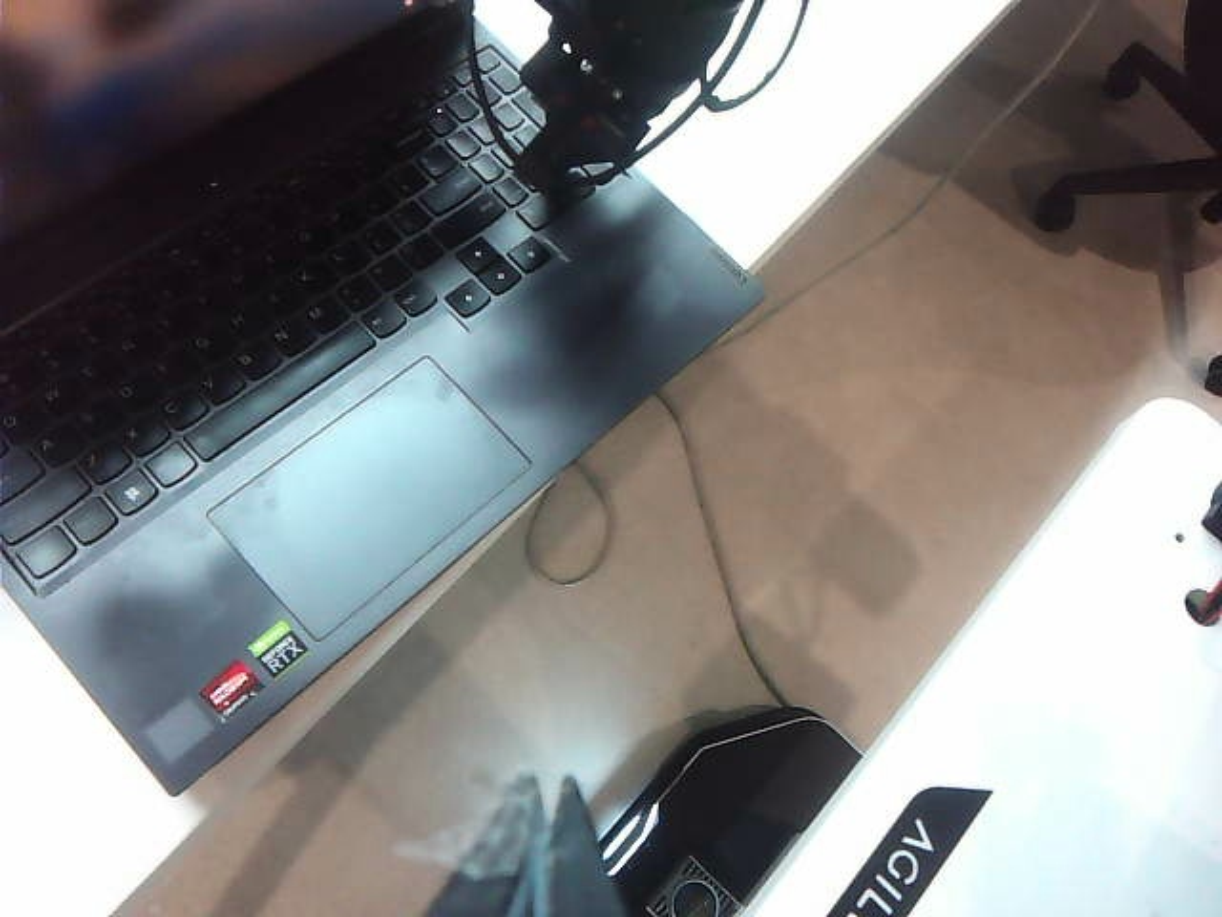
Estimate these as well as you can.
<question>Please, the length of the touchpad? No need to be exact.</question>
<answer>12 centimeters</answer>
